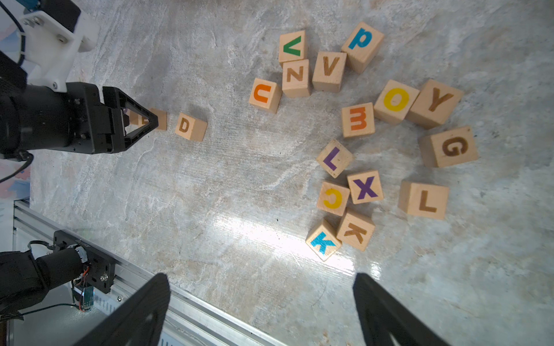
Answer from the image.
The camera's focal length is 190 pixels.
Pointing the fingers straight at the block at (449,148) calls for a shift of 168 mm right and 27 mm up.
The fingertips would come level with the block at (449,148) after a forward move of 107 mm.
